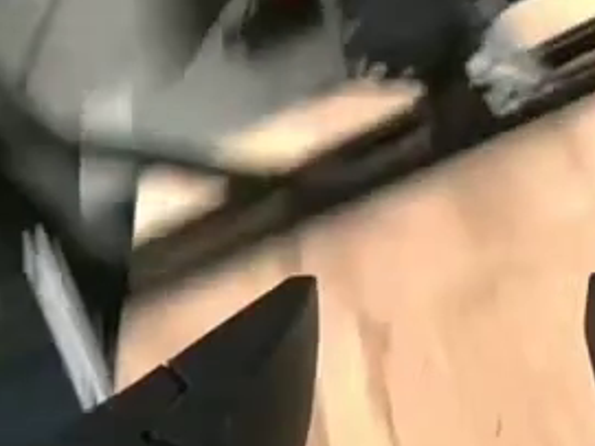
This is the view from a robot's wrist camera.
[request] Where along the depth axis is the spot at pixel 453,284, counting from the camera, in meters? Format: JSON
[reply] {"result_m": 0.516}
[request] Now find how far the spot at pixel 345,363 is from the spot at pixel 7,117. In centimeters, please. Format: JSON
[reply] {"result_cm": 31.3}
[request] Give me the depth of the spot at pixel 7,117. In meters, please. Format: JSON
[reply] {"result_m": 0.557}
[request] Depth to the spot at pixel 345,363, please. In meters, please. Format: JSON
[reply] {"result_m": 0.519}
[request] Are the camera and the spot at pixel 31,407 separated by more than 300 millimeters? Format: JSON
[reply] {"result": true}
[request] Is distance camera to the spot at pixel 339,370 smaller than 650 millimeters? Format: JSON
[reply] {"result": true}
